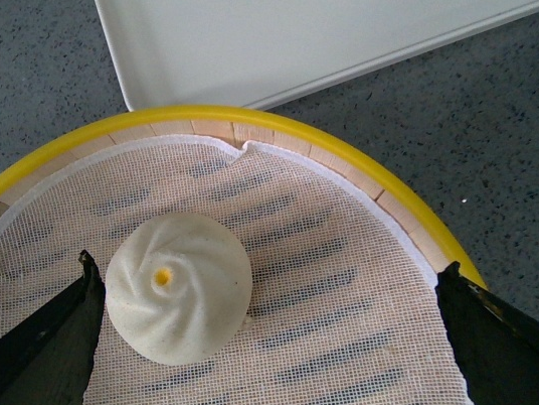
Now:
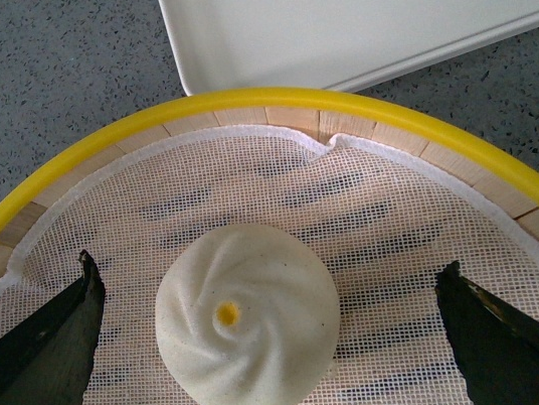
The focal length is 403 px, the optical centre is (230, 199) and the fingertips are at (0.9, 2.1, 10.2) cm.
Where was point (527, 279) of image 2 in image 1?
[387, 245]
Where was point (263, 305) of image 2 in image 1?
[190, 269]
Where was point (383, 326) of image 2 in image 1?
[288, 289]
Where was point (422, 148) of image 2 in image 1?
[308, 150]
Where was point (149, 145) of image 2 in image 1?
[97, 152]
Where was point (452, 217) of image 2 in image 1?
[336, 202]
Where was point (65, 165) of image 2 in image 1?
[25, 169]
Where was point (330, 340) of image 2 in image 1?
[243, 295]
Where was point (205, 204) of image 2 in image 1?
[146, 200]
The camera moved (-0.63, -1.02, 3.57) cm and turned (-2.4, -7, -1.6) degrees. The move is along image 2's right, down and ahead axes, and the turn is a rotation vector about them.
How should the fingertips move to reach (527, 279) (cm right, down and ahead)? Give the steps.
In image 1: (387, 245)
Lens distortion: small
Without the rotation = (387, 245) rotated by (2.4, 7, 1.6) degrees = (445, 235)
Parallax in x = 445 - 527 = -82 px
Pixels from centre = 445 - 230 = 215 px
Depth = (focal length * move right - pixels from centre * move ahead) / parallax = (403 * (-0.63) - 215 * 3.57) / (-82) = (-253.89 - 767.55) / (-82) = -1021.44 / (-82) = 12.5 cm
Right of the camera: about 9.4 cm
Down from the camera: about 2.5 cm
From the fingertips = (right, down, depth) - fingertips = (9.4, 2.5, 12.5) - (0.9, 2.1, 10.2) = (8.5, 0.4, 2.3) cm
Between the fingers? no
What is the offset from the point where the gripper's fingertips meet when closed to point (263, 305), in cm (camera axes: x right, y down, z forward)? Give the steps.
In image 1: (190, 269)
Lens distortion: small
Without the rotation = (190, 269) rotated by (2.4, 7, 1.6) degrees = (238, 251)
Parallax in y = 251 - 305 = -54 px
Pixels from centre = 251 - 199 = 52 px
Depth = (focal length * move down - pixels from centre * move ahead) / parallax = (403 * (-1.02) - 52 * 3.57) / (-54) = (-411.06 - 185.64) / (-54) = -596.7 / (-54) = 11.1 cm
Right of the camera = (x - centre x) * depth / focal length = (263 - 230) * 11.1 / 403 = 0.9 cm
Down from the camera = (y - centre y) * depth / focal length = (305 - 199) * 11.1 / 403 = 2.9 cm
From the fingertips = (right, down, depth) - fingertips = (0.9, 2.9, 11.1) - (0.9, 2.1, 10.2) = (0.0, 0.8, 0.9) cm
Between the fingers? maybe
